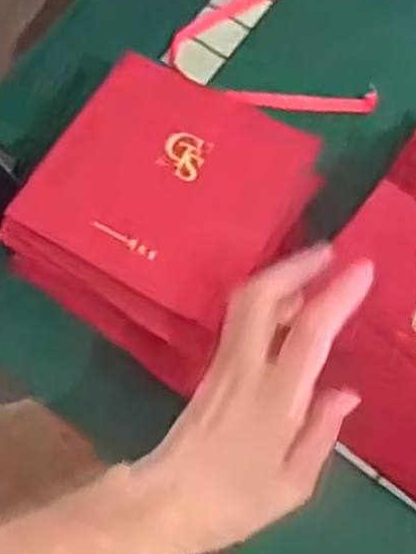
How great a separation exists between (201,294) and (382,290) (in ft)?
0.32

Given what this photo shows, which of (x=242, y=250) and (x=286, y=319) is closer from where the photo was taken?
(x=286, y=319)

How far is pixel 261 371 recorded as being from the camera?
1.213 feet

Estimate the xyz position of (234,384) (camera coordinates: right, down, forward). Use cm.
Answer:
(1.2, 5.0, 37.0)

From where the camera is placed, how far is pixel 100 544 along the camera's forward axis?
1.221 ft

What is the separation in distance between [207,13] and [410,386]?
29.3 centimetres

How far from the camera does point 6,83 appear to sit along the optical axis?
1.722 feet

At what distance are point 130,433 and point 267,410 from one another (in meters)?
0.13

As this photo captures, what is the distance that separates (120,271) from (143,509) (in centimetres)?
12.6

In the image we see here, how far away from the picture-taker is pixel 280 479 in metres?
0.38

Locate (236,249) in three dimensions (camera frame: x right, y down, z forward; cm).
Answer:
(1.6, -1.6, 44.0)

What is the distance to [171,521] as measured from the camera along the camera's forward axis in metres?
0.37

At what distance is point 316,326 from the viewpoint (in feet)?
1.22

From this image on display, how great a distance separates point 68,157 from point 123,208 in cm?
4.6

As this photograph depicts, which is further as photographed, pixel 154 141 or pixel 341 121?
pixel 341 121

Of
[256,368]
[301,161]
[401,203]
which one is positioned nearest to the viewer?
[256,368]

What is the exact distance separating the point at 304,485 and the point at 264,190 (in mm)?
165

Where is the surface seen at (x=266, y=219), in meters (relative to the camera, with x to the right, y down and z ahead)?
(0.034, -0.034, 0.449)

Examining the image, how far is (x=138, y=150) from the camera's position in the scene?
0.45m

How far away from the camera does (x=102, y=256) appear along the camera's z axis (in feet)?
1.41

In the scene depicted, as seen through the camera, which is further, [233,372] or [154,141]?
[154,141]

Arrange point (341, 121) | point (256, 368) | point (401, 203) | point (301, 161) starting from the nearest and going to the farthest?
1. point (256, 368)
2. point (401, 203)
3. point (301, 161)
4. point (341, 121)

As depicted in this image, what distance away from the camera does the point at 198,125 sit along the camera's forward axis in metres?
0.47
